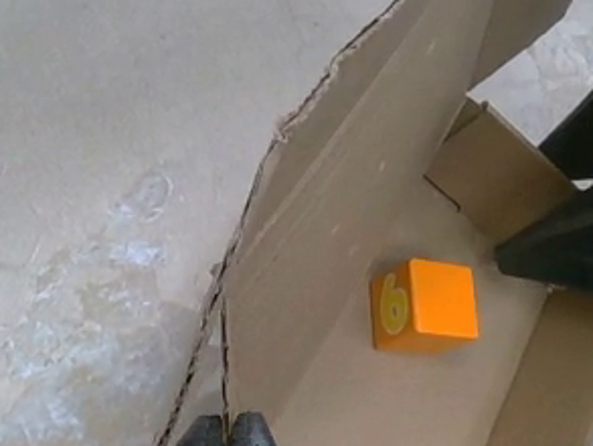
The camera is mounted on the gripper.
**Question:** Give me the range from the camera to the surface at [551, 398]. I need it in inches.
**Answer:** 12.2 in, roughly.

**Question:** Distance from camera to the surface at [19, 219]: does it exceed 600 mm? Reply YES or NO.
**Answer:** NO

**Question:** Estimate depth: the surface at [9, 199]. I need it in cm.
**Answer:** The camera is 26.0 cm from the surface at [9, 199].

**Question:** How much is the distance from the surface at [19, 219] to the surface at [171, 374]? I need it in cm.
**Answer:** Around 7.2 cm.

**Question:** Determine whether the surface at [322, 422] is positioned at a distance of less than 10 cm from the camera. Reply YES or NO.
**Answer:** NO

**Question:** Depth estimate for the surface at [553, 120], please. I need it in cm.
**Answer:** 41.0 cm.

